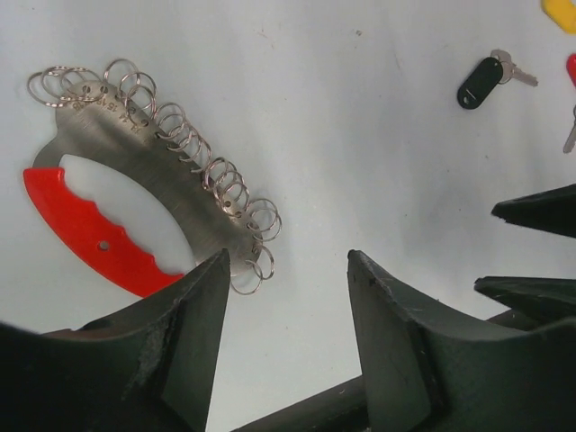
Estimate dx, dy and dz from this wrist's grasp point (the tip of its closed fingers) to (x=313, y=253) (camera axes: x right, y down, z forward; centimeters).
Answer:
(1.8, 0.7, 10.2)

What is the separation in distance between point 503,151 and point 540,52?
9.2cm

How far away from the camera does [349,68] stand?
250 millimetres

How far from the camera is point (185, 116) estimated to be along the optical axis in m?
0.221

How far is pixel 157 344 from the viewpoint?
0.230 feet

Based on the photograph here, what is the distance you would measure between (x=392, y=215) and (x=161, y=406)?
224 mm

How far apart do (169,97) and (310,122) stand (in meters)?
0.093

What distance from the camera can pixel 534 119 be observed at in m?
0.300

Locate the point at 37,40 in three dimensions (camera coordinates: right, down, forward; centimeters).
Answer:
(-14.3, -10.1, 19.6)

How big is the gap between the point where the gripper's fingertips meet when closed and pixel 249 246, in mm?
91

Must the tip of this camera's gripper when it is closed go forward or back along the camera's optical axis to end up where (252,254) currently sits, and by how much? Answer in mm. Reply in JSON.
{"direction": "forward", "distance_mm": 88}

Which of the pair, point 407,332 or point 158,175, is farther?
point 158,175

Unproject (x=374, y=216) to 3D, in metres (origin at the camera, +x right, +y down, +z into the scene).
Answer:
(0.062, -0.002, 0.263)

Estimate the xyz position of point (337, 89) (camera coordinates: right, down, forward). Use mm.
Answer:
(33, -91, 248)

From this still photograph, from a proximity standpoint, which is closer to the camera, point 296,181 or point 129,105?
point 129,105

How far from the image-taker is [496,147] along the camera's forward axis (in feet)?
0.952

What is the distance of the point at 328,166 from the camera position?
250 mm

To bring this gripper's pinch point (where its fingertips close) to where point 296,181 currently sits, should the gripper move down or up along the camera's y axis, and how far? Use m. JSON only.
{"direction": "up", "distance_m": 0.043}

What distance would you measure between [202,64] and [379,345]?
19.9 centimetres

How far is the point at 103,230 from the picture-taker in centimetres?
21.0

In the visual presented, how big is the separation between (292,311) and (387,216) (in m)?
0.100

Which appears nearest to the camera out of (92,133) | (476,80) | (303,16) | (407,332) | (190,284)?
(407,332)

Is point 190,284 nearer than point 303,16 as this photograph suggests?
Yes

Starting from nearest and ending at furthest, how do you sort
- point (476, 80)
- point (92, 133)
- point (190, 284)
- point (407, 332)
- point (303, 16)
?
point (407, 332) → point (190, 284) → point (92, 133) → point (303, 16) → point (476, 80)

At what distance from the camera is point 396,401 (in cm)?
8.3

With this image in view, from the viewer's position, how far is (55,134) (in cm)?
20.2

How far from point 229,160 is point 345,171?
0.082 m
